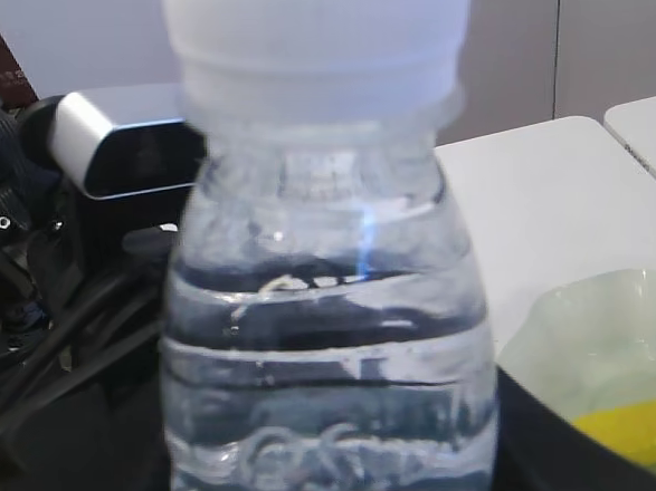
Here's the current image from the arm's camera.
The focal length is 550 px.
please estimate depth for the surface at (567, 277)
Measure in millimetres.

541 mm

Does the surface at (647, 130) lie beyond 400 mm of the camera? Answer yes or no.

yes

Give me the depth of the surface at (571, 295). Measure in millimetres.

460 mm

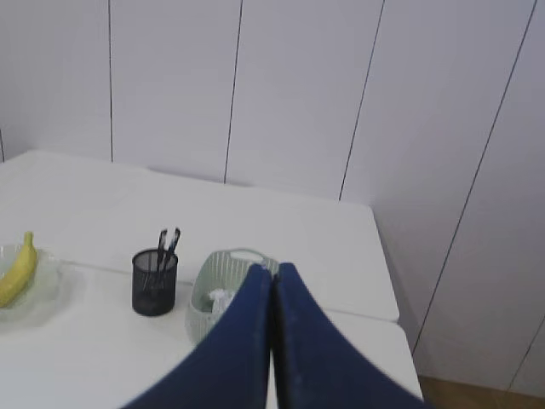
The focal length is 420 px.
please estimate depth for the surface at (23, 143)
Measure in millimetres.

1461 mm

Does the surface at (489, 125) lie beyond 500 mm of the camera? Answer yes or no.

yes

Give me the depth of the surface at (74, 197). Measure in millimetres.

1197 mm

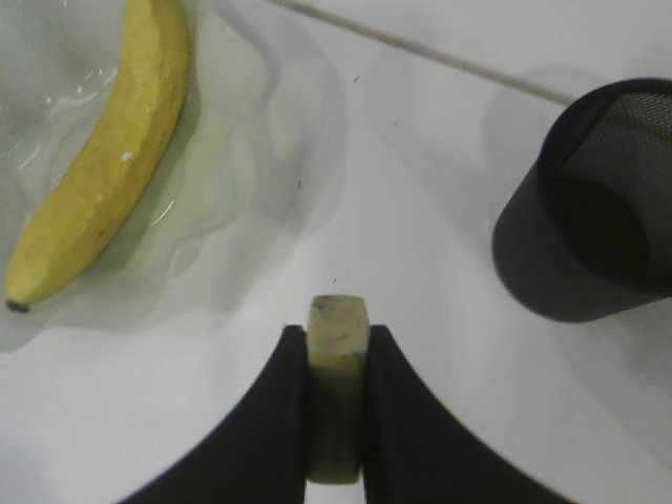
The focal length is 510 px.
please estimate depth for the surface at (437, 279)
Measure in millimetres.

291 mm

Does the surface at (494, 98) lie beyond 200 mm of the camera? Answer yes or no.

yes

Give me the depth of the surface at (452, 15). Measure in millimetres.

333 mm

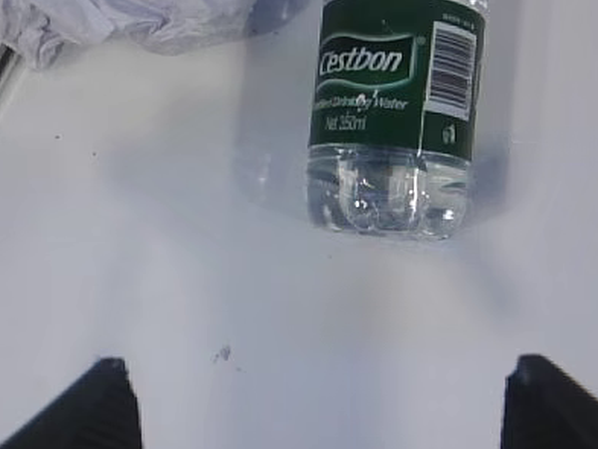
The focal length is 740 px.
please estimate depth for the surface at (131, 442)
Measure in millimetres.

115 mm

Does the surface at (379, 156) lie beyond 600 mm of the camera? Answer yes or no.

no

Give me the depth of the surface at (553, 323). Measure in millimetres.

299 mm

